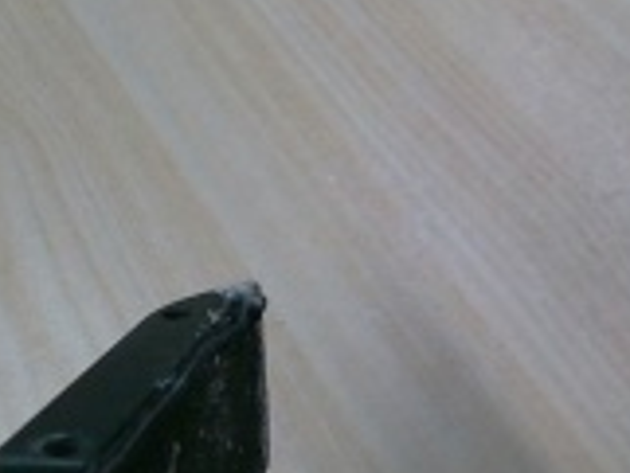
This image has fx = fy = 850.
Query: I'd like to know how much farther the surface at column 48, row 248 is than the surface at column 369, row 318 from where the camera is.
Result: 0.029 metres
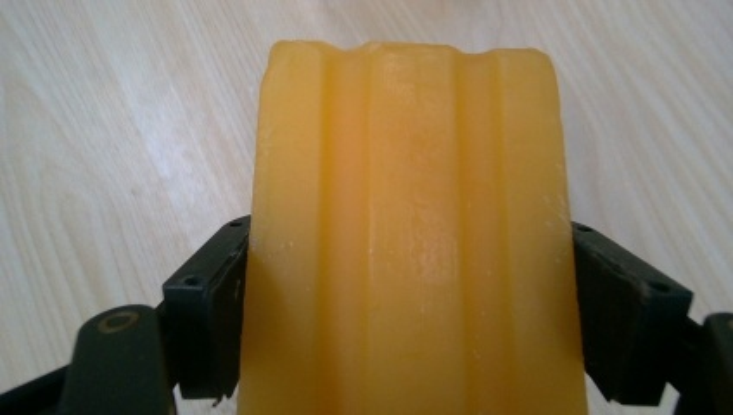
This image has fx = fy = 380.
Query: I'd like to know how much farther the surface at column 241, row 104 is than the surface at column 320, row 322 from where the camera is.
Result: 0.074 metres
